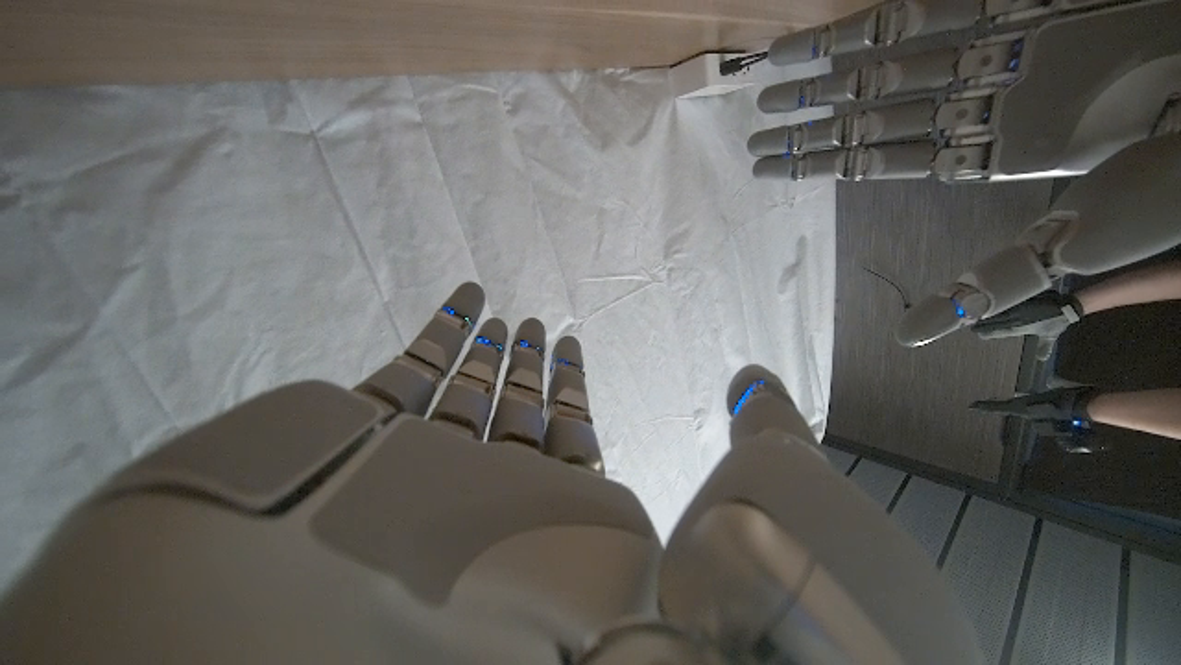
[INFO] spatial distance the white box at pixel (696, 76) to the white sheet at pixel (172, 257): 681 mm.
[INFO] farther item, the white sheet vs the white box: The white box.
